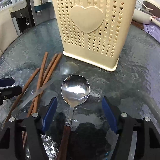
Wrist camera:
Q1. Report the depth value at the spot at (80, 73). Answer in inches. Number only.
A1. 6.8

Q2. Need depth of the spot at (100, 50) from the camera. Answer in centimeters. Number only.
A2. 14.8

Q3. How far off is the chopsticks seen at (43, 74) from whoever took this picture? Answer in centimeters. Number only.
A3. 16.7

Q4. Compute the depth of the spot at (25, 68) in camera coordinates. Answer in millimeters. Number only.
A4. 189

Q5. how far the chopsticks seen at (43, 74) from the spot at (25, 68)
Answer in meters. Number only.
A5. 0.069

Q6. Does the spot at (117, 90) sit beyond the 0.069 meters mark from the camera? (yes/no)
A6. yes

